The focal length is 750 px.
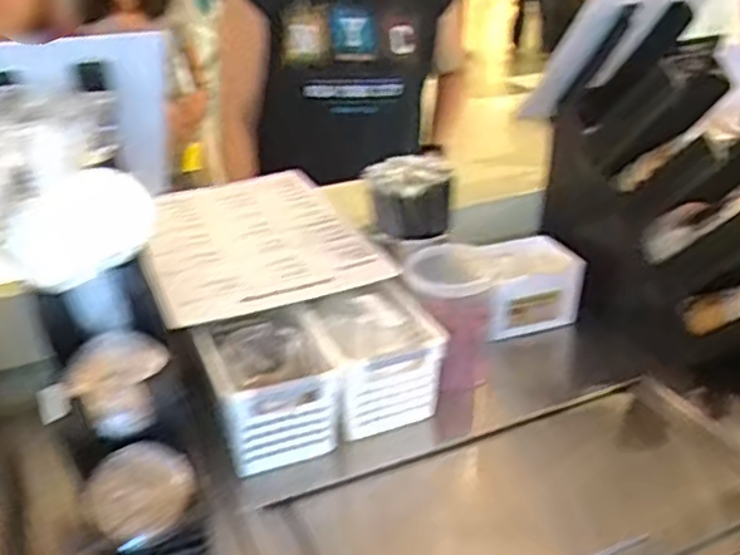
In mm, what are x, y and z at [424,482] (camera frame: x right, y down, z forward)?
(68, 259, 938)

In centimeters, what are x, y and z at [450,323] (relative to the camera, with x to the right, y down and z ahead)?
(10.8, 6.1, 99.9)

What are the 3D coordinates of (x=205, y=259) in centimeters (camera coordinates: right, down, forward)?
(-22.8, -2.5, 103.3)

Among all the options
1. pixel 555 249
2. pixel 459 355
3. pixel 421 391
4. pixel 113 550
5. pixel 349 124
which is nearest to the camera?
pixel 113 550

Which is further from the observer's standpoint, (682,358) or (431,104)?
(431,104)

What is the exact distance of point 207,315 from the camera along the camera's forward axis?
0.92 meters

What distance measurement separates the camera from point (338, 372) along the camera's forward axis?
32.65 inches

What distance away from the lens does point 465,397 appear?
102.7 cm

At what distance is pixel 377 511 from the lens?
905mm

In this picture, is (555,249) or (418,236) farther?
(555,249)

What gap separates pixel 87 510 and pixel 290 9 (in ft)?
3.13

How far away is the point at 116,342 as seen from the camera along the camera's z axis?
75.2cm

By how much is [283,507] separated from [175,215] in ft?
1.66

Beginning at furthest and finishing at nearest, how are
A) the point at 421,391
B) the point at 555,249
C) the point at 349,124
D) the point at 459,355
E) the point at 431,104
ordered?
the point at 431,104
the point at 349,124
the point at 555,249
the point at 459,355
the point at 421,391

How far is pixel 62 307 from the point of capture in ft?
2.31

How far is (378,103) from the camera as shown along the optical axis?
4.851 feet

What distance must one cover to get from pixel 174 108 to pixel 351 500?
156.6 centimetres

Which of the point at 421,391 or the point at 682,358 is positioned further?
the point at 682,358

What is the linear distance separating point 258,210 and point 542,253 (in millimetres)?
447

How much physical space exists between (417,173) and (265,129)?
1.992ft

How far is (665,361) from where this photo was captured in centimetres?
107.4

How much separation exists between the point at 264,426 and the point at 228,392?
0.07m

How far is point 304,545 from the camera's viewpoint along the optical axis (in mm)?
787
